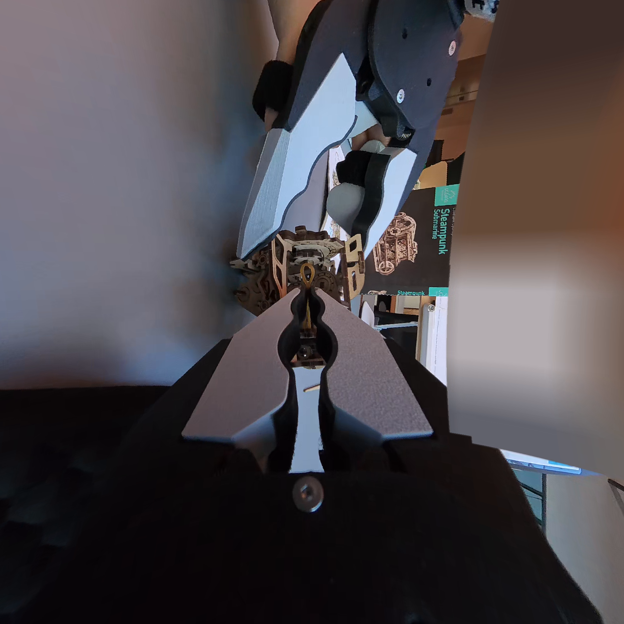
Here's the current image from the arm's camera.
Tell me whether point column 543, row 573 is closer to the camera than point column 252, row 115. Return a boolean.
True
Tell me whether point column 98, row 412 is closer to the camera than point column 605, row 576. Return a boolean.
True
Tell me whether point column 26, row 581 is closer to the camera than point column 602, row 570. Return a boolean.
True
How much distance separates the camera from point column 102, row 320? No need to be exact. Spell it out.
Eleven centimetres.
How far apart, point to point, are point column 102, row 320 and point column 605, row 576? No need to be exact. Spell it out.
Four hundred eighty-six centimetres.
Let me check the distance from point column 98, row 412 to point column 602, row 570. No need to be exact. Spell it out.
Four hundred eighty-three centimetres.
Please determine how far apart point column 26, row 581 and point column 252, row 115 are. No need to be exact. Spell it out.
Twenty-five centimetres.
